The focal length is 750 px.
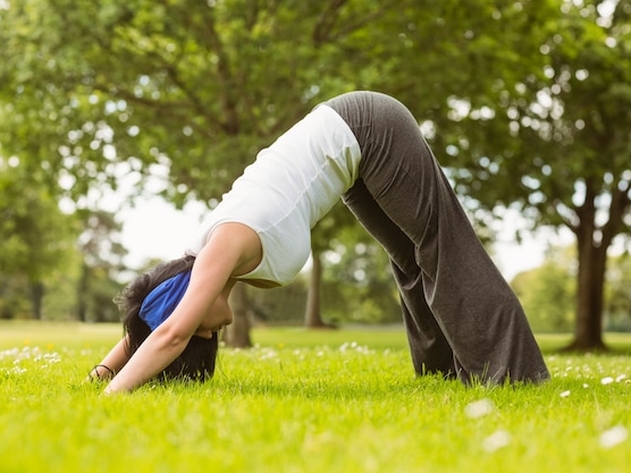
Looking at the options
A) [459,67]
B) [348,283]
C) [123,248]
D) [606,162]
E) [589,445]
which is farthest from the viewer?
[123,248]

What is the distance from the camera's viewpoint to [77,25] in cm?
1315

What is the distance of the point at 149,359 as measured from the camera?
408cm

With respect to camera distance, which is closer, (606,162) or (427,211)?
(427,211)

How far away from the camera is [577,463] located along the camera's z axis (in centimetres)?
259

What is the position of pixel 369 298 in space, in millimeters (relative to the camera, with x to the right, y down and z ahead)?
(3654, 4229, 51020)

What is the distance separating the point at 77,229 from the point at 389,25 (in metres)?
13.7

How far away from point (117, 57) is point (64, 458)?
13.2 metres

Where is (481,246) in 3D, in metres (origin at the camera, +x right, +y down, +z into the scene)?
(1.13, 0.07, 5.11)

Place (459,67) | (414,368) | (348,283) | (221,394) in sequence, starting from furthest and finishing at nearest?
(348,283) → (459,67) → (414,368) → (221,394)

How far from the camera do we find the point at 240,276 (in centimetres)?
443

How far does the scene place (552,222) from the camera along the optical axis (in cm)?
1975

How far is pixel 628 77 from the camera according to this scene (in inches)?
718

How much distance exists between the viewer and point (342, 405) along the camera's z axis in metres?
3.88

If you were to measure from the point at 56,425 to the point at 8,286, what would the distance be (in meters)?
61.5

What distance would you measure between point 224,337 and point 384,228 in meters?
11.2

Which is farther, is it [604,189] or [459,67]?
[604,189]

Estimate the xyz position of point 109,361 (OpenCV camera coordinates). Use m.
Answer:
(-1.37, 0.83, 5.01)

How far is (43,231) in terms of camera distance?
1430 inches

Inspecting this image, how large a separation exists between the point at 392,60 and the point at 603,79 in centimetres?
727

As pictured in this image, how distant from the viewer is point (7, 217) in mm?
36421

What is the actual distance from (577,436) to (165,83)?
14286mm

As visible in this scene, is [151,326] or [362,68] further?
[362,68]
